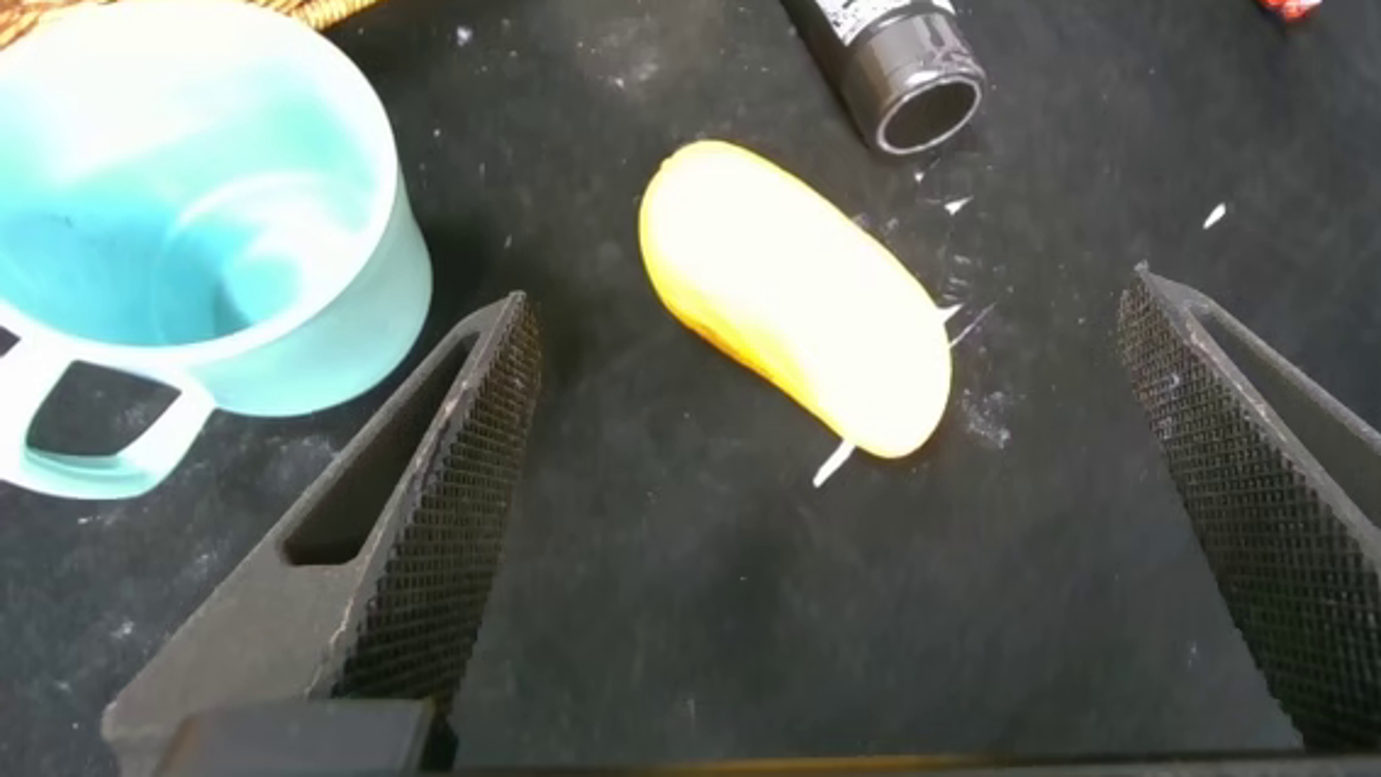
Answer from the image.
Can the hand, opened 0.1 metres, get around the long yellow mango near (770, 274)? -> Yes.
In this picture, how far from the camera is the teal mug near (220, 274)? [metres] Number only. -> 0.236
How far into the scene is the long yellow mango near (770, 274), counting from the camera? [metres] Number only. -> 0.236
